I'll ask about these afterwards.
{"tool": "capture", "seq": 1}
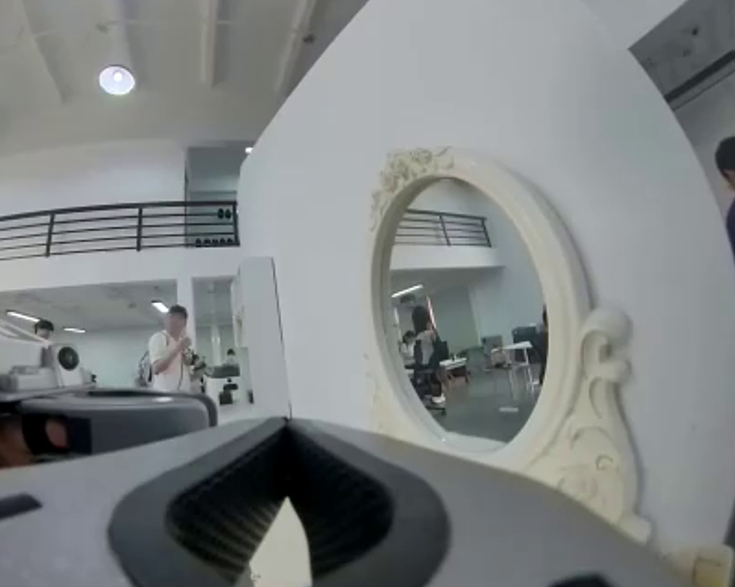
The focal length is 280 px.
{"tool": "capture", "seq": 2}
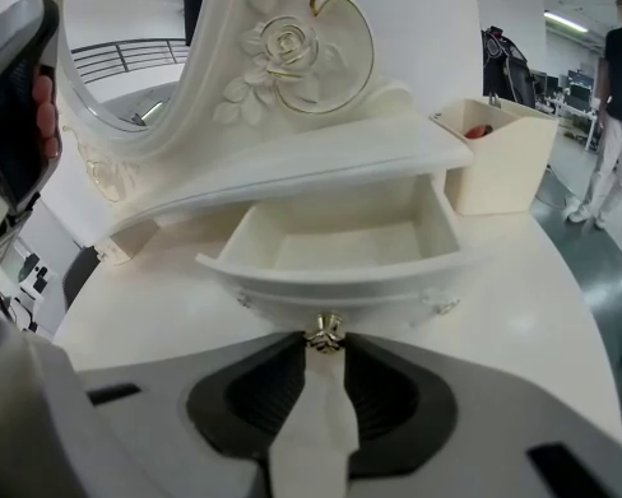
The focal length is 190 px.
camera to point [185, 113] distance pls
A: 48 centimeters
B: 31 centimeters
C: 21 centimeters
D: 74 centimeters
C
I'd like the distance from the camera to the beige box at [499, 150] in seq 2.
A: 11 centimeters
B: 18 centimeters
A
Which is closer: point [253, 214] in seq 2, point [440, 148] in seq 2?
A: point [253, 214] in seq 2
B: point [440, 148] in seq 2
B
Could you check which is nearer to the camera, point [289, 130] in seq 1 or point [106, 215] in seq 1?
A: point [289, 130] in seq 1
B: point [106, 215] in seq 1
A
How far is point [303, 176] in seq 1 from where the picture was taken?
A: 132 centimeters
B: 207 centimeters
A
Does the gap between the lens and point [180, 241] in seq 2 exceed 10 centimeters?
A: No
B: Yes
B
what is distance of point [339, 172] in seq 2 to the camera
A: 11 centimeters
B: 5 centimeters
A
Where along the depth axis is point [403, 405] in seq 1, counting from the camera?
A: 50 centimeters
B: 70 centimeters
B
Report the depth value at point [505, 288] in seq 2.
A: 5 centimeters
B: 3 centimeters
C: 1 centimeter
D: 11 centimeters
D
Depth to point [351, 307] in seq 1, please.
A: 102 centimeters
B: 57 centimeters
A
